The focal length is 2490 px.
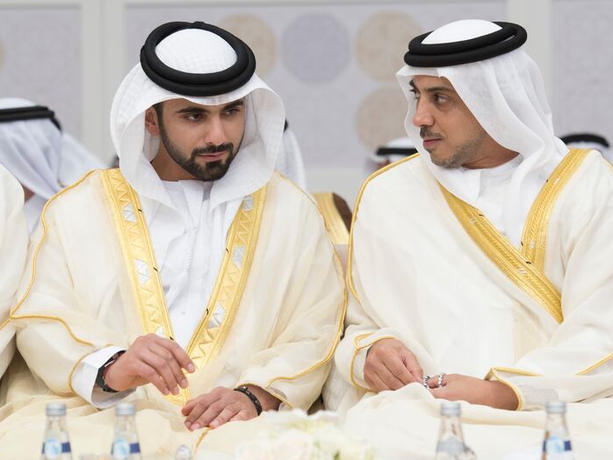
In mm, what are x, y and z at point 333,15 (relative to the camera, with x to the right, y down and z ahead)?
(189, -1510, 17484)

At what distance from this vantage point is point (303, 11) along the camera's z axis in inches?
688

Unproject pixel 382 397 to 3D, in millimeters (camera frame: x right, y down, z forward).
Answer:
(223, 494, 7315)

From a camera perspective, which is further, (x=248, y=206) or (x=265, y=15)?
(x=265, y=15)

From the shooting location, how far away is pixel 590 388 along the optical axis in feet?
23.7

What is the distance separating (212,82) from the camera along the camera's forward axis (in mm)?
8065

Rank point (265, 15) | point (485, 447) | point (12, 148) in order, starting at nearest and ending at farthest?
point (485, 447), point (12, 148), point (265, 15)

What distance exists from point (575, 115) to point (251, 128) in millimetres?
8820

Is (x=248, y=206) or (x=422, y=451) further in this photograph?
(x=248, y=206)

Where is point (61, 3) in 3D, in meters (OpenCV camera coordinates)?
(-1.75, -1.62, 17.81)

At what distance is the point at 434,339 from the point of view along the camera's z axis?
7.78 m

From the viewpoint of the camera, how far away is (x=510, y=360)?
760cm

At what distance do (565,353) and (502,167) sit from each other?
1.13 m

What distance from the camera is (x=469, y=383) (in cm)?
717

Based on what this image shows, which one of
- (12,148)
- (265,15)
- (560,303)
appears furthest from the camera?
(265,15)

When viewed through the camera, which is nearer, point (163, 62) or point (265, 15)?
point (163, 62)

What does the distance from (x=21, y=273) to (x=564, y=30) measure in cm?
953

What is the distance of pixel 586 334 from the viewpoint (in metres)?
7.31

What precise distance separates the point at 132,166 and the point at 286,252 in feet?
1.92

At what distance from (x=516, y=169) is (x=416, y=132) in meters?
0.54

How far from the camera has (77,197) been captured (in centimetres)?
840

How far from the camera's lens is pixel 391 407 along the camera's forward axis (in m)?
7.05

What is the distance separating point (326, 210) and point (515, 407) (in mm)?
5141
